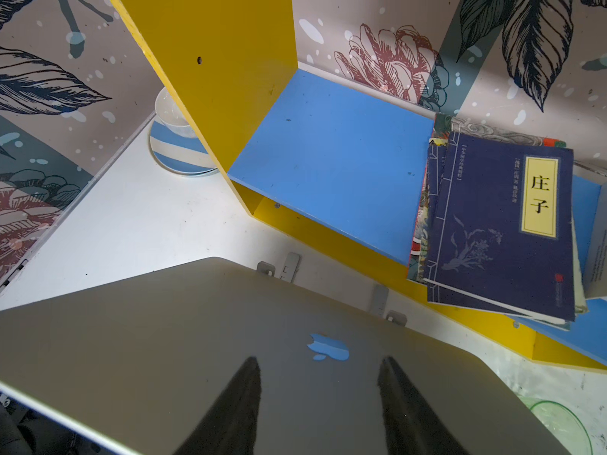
i need the depth for point x=369, y=123
(in meters) Just the number.
0.360

i need the depth for point x=424, y=245
(in meters) Just the number.
0.290

i need the depth for point x=204, y=156
(in meters) Just the number.
0.518

